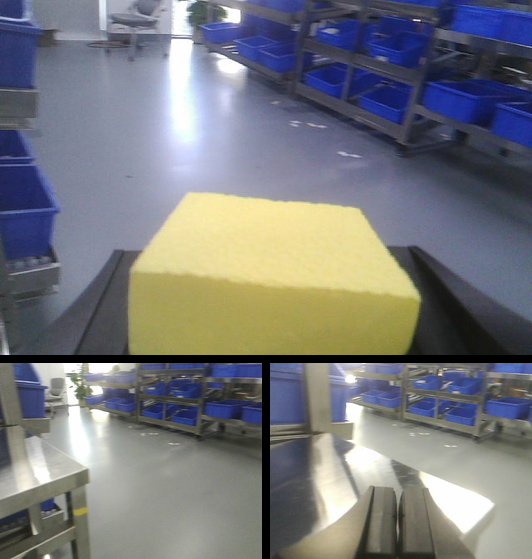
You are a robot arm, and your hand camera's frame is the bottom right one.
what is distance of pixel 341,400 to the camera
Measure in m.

approximately 0.833 meters

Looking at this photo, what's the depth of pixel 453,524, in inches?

approximately 15.3 inches

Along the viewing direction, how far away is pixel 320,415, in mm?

approximately 756 millimeters

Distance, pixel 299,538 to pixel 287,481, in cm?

approximately 17.6 centimeters

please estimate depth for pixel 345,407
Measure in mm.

approximately 859 millimeters

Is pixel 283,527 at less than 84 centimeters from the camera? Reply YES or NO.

YES

